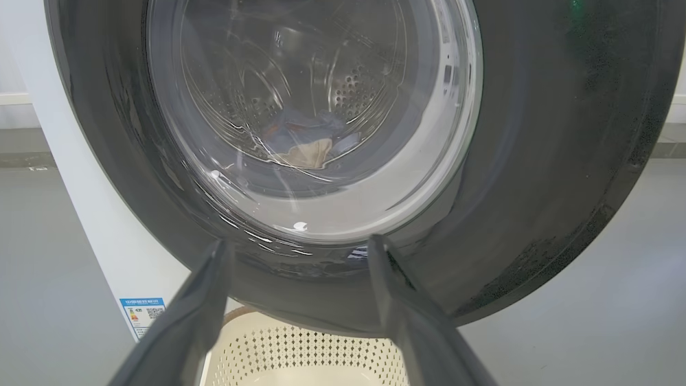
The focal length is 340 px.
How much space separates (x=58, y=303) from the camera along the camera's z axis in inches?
23.78

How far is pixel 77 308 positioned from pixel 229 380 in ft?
1.240

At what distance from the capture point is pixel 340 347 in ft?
1.762

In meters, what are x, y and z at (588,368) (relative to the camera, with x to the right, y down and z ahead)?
(0.414, 0.297, 0.591)

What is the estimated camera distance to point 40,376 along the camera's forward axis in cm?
48.4

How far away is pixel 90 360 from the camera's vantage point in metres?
0.518

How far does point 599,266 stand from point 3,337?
4.105 ft

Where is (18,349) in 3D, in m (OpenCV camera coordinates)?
(-0.567, 0.278, 0.514)

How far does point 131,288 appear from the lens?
470 mm

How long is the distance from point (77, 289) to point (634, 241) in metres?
1.348

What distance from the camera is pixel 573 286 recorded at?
764mm

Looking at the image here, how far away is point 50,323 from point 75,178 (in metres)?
0.405

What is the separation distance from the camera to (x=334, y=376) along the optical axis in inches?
21.18

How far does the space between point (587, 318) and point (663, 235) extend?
1.623ft

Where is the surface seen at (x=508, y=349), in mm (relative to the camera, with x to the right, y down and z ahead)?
(288, 276, 612)

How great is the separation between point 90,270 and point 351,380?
0.588 meters

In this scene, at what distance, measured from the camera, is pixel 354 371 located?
0.544m

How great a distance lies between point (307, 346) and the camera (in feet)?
1.744
